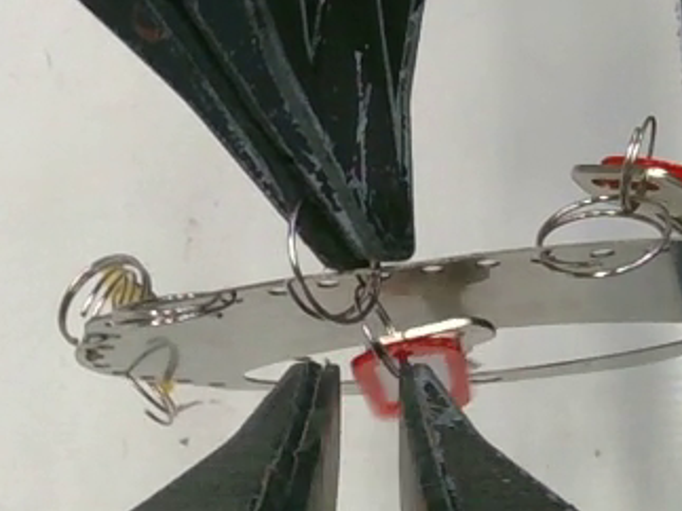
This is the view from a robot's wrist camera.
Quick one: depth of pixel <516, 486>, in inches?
around 4 in

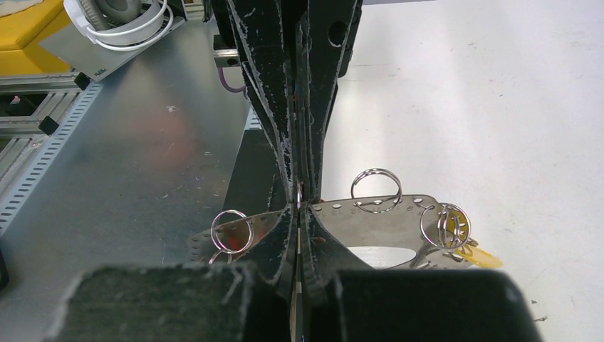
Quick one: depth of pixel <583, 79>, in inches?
around 18 in

